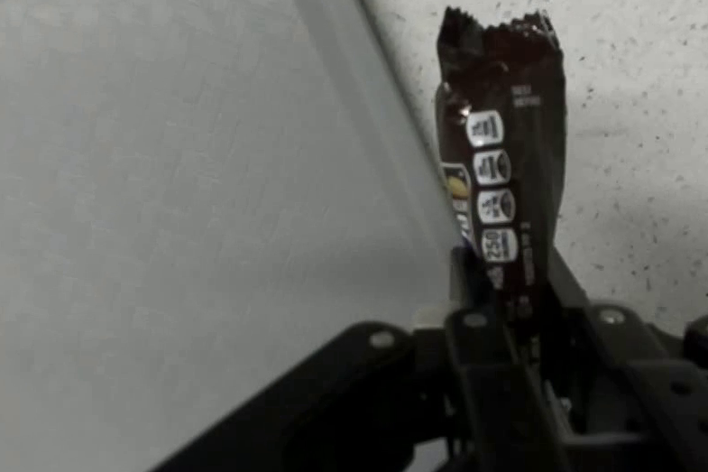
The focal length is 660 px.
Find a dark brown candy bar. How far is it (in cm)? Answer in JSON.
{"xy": [502, 75], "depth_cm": 13.2}
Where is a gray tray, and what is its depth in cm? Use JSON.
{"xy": [117, 206], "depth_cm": 25.0}
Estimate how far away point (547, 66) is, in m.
0.13
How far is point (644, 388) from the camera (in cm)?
9.7
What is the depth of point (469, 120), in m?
0.13
